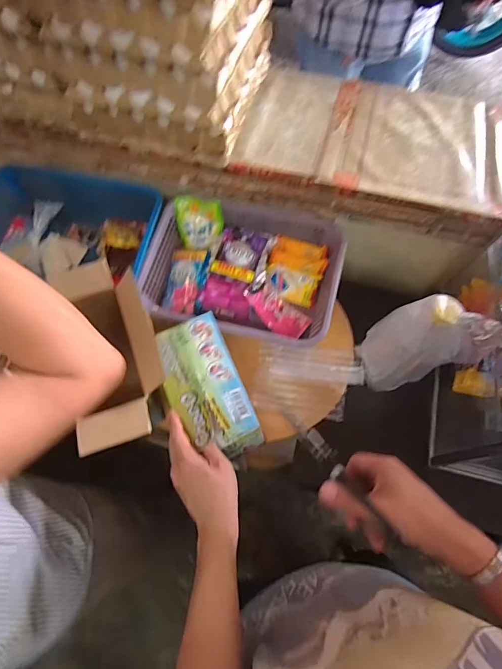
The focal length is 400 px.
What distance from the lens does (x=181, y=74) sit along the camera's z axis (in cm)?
61.6

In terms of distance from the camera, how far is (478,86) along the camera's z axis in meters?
2.149

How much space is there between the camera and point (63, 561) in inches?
22.89

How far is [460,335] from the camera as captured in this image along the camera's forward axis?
515 millimetres

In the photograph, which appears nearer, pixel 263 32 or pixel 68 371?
pixel 68 371

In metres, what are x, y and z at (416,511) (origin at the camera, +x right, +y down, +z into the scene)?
(0.159, 0.170, 0.379)

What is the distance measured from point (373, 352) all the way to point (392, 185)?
311 millimetres

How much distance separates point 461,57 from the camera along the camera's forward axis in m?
2.105

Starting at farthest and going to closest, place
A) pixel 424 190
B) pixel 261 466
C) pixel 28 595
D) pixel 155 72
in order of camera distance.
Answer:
1. pixel 261 466
2. pixel 424 190
3. pixel 155 72
4. pixel 28 595

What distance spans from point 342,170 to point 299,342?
32.2 centimetres

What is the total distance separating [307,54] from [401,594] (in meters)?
1.263

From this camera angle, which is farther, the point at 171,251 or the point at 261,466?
the point at 261,466

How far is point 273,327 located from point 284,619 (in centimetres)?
44.5

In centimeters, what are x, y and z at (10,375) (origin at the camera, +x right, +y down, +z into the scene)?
(-21.2, 3.6, 35.0)

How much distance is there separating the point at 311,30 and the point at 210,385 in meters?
1.009

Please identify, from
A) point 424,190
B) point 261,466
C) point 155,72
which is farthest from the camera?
point 261,466

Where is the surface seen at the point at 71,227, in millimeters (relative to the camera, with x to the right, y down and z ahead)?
(-380, -228, 844)

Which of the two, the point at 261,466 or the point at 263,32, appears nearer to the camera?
the point at 263,32

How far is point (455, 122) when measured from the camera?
2.550 feet

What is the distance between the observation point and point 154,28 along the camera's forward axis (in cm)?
55.2

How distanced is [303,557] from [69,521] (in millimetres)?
846

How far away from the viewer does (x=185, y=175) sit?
0.750 m

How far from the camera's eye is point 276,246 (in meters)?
0.772
